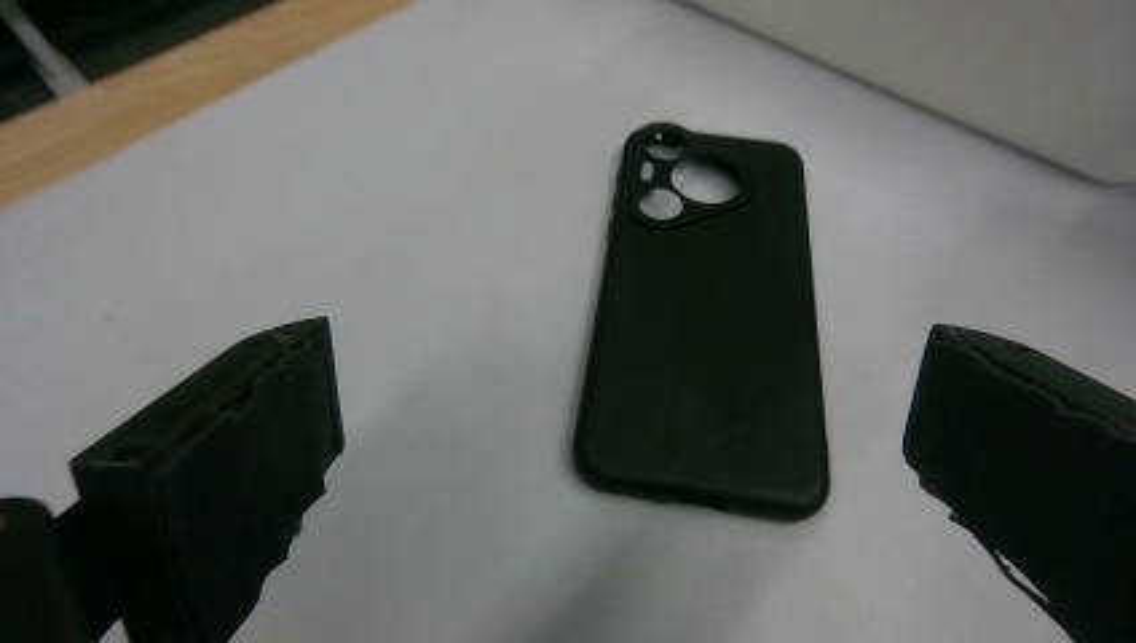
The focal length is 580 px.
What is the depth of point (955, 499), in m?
0.080
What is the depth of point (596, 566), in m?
0.166
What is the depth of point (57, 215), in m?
0.240
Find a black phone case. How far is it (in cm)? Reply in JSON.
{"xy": [700, 430], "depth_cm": 17.9}
